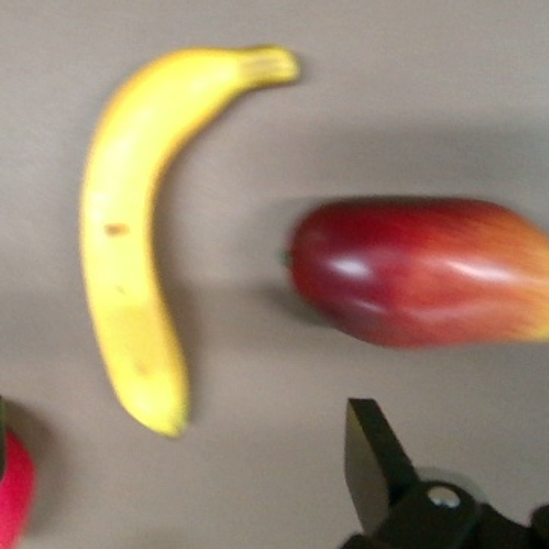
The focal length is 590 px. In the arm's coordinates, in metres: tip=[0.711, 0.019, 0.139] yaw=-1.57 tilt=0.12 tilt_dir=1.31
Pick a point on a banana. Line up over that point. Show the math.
Banana: pixel (126, 234)
Where the gripper would land: (223, 315)
Offset right in the image: about -0.039 m
Offset up in the image: about 0.045 m
Image right, in the arm's axes = (cos(yaw), sin(yaw)) = (cos(-1.57), sin(-1.57)) = (0.001, -1.000)
Image up, in the arm's axes = (-sin(yaw), cos(yaw)) = (1.000, 0.001)
Move = offset right * image right + offset up * image up = -0.039 * (0.001, -1.000) + 0.045 * (1.000, 0.001) = (0.045, 0.039) m
New position = tip + move = (0.711, 0.019) + (0.045, 0.039) = (0.756, 0.058) m
Length of the move = sqrt(0.045^2 + 0.039^2) = 0.060 m
Lined up before the move (within 0.02 m)? 0.060 >= 0.02, so no
